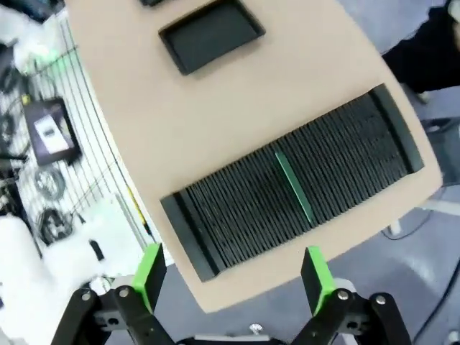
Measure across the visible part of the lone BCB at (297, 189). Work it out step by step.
Actual span ≈ 14.5 cm
Opposite edges: (278, 151), (314, 222)
Span in the image = √((314 − 278)² + (222 − 151)²) = 80 px
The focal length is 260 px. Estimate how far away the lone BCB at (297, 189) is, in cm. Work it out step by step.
Distance from the camera = focal length × actual span / span in the image = 260 × 14.5 / 80 = 47.1 cm
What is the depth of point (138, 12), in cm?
51.8
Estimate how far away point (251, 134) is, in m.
0.486
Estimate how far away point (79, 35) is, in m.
0.542
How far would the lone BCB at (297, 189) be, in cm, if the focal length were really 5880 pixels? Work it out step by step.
Distance from the camera = focal length × actual span / span in the image = 5880 × 14.5 / 80 = 1065.8 cm
